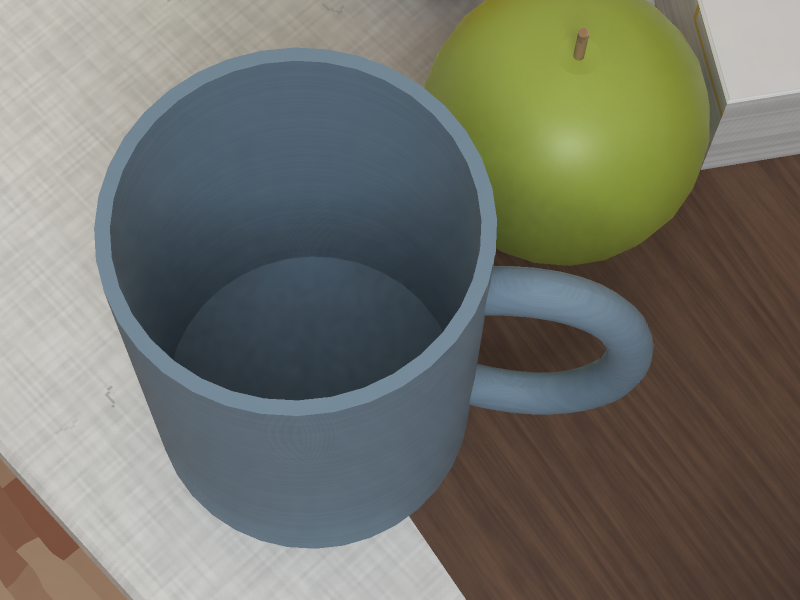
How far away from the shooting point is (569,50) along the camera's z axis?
0.392 meters

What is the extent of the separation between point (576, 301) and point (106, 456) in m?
0.138

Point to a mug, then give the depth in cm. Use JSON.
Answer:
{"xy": [323, 291], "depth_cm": 43.5}

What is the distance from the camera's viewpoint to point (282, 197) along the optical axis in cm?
40.4

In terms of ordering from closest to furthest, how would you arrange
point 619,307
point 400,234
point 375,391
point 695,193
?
point 375,391 → point 619,307 → point 400,234 → point 695,193

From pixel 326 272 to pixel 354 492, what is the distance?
80mm

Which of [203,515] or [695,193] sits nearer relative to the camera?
[203,515]

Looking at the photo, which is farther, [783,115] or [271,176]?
[783,115]

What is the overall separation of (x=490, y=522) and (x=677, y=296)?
7.6 centimetres

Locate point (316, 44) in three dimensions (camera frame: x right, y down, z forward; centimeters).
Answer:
(-2.2, -6.8, 46.6)

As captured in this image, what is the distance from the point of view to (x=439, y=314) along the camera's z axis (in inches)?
16.76

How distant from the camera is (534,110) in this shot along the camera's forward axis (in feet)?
1.279

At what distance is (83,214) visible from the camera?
0.447m

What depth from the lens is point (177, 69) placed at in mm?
462

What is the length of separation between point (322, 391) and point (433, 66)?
3.28 inches

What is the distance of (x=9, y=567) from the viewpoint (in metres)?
1.132

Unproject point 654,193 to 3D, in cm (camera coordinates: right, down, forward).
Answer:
(5.8, -2.4, 39.9)

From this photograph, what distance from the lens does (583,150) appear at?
1.277ft
